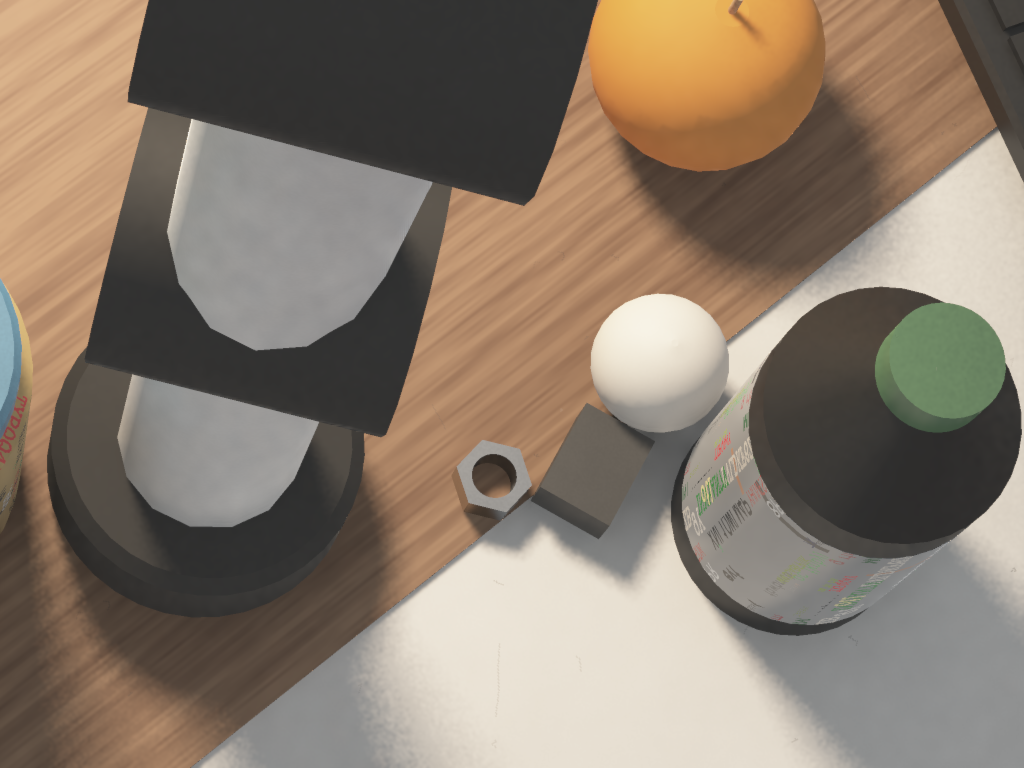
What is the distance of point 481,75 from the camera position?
569 millimetres

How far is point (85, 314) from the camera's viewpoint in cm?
98.5

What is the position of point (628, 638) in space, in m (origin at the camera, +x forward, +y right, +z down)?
(0.988, 0.033, 0.073)

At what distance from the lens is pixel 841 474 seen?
88.1 centimetres

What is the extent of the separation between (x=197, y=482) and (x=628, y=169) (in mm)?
197

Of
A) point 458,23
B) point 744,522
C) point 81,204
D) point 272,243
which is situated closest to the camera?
point 458,23

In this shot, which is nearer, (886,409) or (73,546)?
(886,409)

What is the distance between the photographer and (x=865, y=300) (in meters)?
0.900

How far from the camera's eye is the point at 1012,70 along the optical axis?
104.2cm

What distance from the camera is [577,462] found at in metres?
0.981

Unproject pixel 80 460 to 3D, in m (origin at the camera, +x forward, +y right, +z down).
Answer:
(0.937, -0.117, 0.021)

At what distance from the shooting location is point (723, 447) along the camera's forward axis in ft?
3.077

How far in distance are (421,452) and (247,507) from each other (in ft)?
0.268

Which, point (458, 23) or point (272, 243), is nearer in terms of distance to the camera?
point (458, 23)

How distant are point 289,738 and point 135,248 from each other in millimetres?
236

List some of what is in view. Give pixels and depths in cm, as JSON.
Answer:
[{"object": "nut", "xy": [503, 460], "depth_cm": 98.7}, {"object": "bottle", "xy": [847, 460], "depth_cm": 87.9}]

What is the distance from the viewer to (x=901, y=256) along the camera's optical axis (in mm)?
1036

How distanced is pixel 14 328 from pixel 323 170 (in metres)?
0.256
